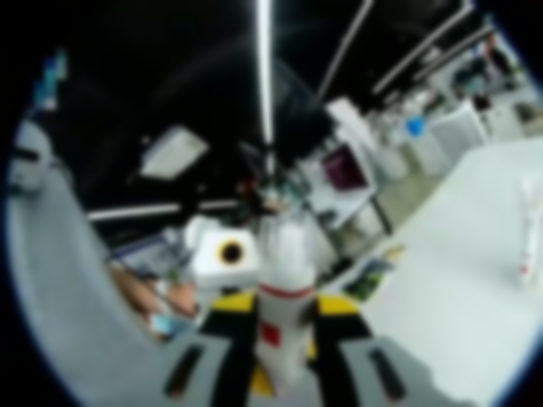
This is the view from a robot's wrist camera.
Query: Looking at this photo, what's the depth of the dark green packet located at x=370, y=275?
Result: 0.44 m
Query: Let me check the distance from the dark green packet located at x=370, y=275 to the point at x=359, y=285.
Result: 0.04 m
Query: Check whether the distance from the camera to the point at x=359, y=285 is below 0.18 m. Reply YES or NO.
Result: NO
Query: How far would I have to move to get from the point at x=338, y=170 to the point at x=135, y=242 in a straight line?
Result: 5.08 m
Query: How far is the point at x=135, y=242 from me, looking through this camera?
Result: 3.53 m
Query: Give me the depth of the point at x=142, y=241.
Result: 3.70 m
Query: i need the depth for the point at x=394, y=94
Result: 3.91 m
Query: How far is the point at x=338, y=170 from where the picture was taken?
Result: 0.84 m
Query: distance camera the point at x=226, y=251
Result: 0.17 m
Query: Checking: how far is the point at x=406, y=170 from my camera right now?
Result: 2.97 m
